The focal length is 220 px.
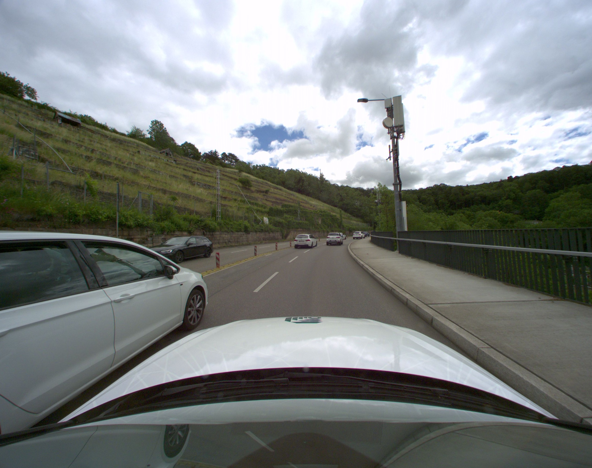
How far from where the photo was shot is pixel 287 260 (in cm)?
1273

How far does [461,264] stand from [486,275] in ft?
3.33

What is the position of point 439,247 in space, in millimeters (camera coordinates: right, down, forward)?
(5268, 548, 8381)

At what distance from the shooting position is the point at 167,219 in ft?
57.1

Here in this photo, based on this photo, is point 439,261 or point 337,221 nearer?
point 439,261

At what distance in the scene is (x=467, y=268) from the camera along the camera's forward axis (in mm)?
6744

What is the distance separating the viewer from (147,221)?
612 inches

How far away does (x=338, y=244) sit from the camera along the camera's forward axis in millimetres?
27855

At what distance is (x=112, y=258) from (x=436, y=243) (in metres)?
9.57

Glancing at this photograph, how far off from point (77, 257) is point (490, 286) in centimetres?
719

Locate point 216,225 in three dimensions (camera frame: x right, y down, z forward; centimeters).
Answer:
(-848, -76, 2240)

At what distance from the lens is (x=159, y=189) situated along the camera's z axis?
26193 mm

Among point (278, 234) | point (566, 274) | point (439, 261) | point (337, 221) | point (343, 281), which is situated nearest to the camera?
point (566, 274)

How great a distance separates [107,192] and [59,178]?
11.0 ft

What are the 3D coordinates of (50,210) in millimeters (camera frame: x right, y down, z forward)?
(-10866, -954, 9638)

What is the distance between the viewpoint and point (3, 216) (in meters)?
8.32

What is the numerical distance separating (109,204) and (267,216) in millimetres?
25879

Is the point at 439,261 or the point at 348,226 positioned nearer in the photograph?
the point at 439,261

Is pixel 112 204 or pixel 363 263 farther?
pixel 112 204

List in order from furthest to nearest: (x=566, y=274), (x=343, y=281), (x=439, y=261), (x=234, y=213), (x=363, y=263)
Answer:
(x=234, y=213) > (x=363, y=263) > (x=439, y=261) > (x=343, y=281) > (x=566, y=274)

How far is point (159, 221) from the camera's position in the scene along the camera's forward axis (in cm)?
1731

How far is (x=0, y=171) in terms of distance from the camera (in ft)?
30.9

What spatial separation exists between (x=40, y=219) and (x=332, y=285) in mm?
12543
